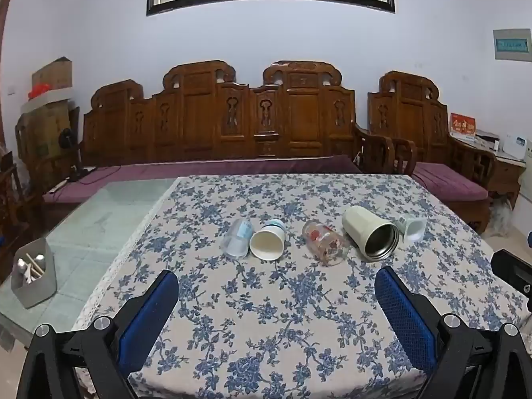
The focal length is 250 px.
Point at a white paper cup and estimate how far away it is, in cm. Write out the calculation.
Location: (267, 242)
Endpoints: (251, 237), (284, 241)
Size in the image = √((284 − 251)² + (241 − 237)²) = 33 px
Real size ≈ 6.8 cm
Distance = focal length × real size / size in the image = 250 × 6.8 / 33 = 51.5 cm
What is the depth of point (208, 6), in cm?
124.7
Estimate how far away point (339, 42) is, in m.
1.377
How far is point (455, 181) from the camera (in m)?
1.152
